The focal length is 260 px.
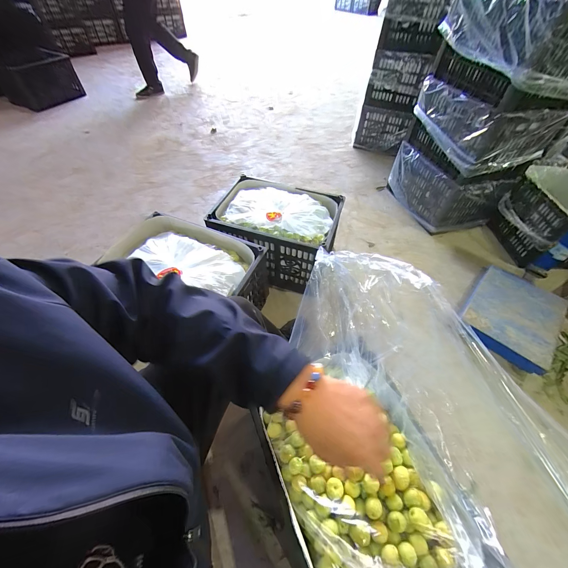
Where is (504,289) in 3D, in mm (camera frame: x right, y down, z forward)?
(891, 24, 1063)

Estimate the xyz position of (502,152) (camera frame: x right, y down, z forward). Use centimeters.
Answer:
(89.2, -53.7, 107.7)

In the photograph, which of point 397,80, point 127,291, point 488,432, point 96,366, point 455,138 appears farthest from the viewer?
point 397,80

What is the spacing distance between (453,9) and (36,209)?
7.294ft

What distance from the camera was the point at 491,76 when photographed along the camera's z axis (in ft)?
3.163

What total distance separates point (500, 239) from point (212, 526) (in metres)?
1.740

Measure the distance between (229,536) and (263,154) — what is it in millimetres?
2035

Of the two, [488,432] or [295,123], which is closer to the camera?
[488,432]

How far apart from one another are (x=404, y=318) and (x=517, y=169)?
1.259 m

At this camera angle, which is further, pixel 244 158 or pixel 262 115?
pixel 262 115

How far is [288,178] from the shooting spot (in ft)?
5.714

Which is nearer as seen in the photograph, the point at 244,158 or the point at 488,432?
the point at 488,432

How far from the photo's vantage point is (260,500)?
28.72 inches

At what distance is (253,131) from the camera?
2207mm

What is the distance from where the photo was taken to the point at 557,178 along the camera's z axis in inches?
52.44

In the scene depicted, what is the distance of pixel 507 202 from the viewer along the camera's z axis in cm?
127.6

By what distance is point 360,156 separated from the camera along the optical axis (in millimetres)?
1870

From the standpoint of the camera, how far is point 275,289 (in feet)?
3.813

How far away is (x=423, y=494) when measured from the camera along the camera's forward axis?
0.541 m

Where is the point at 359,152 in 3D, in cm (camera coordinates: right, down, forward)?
(54.8, -95.4, 191.7)

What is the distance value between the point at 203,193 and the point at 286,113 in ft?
4.133

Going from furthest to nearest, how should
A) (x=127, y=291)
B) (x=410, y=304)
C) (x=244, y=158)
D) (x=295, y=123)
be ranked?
1. (x=295, y=123)
2. (x=244, y=158)
3. (x=410, y=304)
4. (x=127, y=291)

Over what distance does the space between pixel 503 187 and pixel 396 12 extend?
1038mm
